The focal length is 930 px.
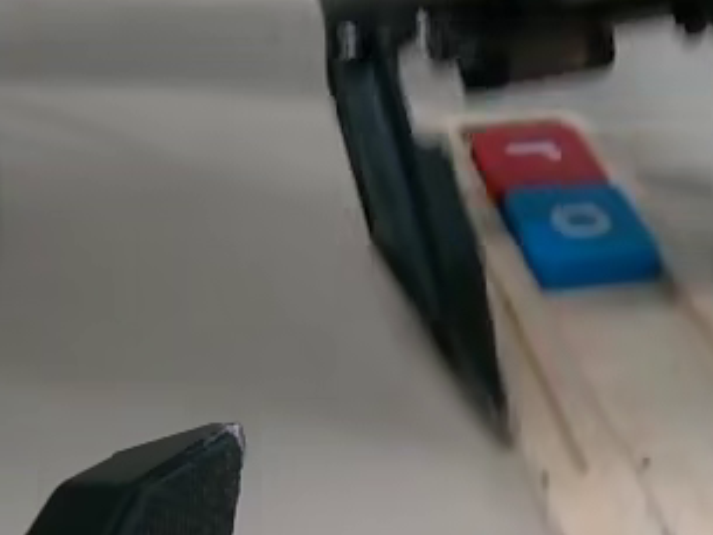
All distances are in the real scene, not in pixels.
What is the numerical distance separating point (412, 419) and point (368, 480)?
0.061 feet

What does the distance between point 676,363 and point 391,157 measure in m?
0.080

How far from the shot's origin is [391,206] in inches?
7.02

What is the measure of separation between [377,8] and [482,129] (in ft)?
0.313

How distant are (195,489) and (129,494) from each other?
0.012 meters

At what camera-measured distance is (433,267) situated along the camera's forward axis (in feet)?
0.576

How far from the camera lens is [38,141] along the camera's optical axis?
0.906 feet

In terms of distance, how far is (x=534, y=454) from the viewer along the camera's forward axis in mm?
183

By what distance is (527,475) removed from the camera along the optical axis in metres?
0.178

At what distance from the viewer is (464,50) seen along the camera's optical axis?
0.622ft

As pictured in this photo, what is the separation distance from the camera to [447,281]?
0.175 m

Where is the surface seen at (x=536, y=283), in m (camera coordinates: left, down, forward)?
(-0.043, 0.004, 0.219)

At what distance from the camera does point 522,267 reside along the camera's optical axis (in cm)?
22.4

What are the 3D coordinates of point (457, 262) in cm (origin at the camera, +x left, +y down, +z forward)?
(-1.9, -0.1, 17.6)

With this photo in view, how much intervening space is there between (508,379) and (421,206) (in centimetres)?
4.6

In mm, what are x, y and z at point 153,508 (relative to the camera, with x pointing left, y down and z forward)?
(16, 20, 76)

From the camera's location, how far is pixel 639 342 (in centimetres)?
20.4
